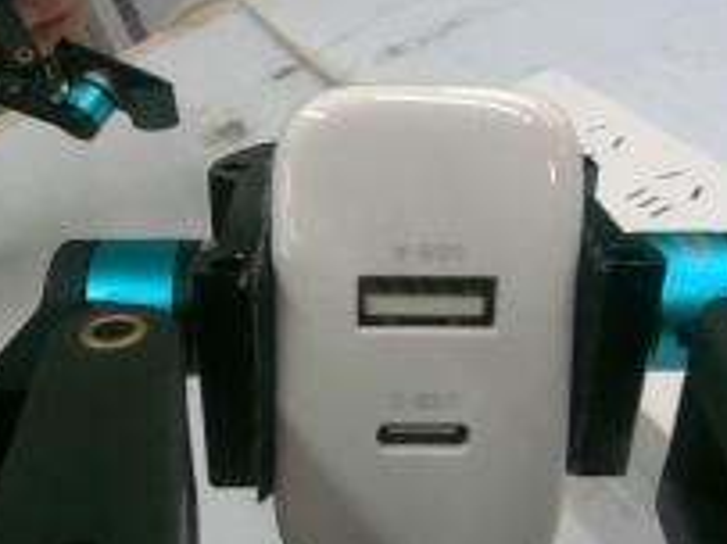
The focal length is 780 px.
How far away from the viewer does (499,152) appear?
0.285ft

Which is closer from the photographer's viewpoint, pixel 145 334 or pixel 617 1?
pixel 145 334

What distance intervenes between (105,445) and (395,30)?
0.466 metres

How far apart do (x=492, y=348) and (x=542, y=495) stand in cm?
2.0

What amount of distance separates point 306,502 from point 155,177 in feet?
1.220

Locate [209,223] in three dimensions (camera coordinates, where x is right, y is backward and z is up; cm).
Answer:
(-7.8, -38.8, 2.4)

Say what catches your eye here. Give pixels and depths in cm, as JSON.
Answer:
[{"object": "white USB charger", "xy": [424, 323], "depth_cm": 9.0}]

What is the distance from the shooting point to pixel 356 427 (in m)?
0.093

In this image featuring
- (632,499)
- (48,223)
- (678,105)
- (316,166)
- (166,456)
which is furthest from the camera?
(48,223)

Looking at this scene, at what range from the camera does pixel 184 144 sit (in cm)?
46.0

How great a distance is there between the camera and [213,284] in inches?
3.29

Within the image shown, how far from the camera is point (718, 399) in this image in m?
0.074

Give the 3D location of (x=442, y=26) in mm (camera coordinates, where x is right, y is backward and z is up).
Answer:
(48, -477, 152)

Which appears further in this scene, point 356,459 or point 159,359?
point 356,459

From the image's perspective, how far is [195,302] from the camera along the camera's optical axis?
0.085 meters

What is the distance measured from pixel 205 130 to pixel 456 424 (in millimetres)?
399

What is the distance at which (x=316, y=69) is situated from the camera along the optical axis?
0.473m

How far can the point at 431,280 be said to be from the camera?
0.089m
